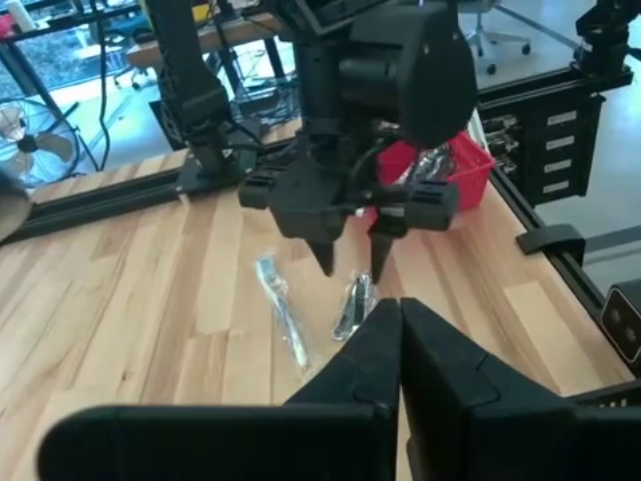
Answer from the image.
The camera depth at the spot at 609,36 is 57.3 cm.
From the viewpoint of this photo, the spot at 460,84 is 25.5 cm away.
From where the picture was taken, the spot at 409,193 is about 33.1 cm away.
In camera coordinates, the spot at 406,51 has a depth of 23.3 cm.
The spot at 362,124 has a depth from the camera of 28.9 cm.
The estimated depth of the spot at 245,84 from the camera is 324.4 cm.
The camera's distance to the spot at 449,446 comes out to 6.4 cm.
